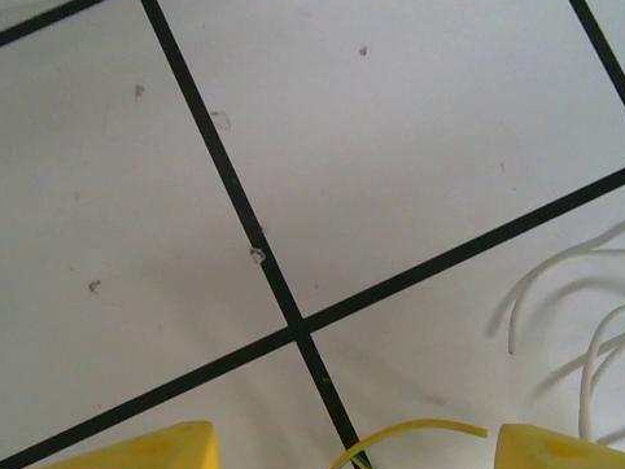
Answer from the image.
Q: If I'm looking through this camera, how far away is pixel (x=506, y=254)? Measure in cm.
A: 12.3 cm.
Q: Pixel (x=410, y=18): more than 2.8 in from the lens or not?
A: Yes.
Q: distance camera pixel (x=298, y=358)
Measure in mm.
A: 124 mm.
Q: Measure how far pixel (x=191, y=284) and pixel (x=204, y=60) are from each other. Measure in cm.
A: 5.7 cm.
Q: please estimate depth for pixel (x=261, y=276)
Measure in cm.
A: 12.7 cm.
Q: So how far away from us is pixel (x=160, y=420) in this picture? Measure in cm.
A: 12.5 cm.
